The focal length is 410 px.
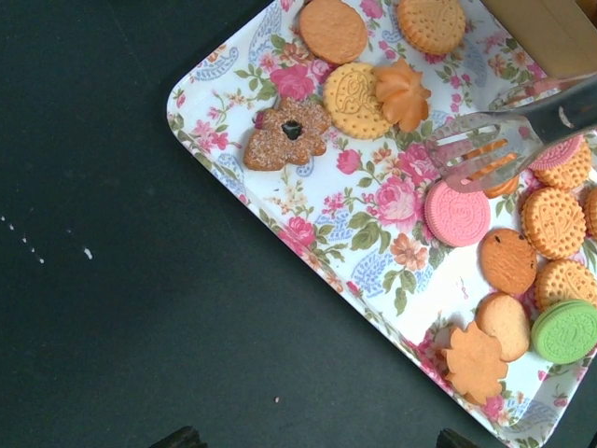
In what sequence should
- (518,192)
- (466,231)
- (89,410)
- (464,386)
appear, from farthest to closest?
(518,192), (466,231), (464,386), (89,410)

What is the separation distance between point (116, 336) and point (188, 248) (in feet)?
0.181

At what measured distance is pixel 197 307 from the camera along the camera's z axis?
0.214 metres

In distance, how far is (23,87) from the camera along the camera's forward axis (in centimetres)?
21.0

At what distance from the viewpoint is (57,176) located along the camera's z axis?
0.208 metres

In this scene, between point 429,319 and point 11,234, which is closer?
point 11,234

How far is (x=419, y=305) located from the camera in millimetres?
241

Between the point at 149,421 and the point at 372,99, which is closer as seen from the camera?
the point at 149,421

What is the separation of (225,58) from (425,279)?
0.172 meters

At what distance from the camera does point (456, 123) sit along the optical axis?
8.69 inches

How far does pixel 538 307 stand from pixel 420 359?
99 mm

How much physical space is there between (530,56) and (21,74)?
1.016 ft

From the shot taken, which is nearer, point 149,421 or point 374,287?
point 149,421

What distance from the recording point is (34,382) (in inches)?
7.62

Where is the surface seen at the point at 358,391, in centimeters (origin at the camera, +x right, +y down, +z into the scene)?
(3.4, 9.5, 22.8)

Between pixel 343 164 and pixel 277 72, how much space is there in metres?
0.067

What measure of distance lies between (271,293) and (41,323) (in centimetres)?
11.1

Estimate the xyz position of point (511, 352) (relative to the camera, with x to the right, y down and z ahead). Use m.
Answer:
(0.133, 0.080, 0.245)

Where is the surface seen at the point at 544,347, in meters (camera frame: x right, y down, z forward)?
(0.154, 0.077, 0.244)

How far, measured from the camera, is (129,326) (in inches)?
8.11

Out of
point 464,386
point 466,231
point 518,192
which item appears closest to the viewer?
point 464,386

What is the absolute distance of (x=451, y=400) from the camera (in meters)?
0.240

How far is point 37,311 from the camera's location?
0.649ft
